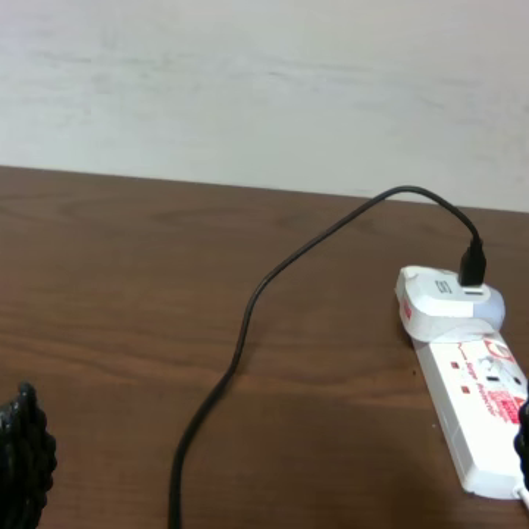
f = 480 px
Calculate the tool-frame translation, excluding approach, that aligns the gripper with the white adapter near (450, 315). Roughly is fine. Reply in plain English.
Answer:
You'd move 5 inches right and 4 inches down.
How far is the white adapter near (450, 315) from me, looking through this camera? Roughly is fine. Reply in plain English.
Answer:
Around 13 inches.
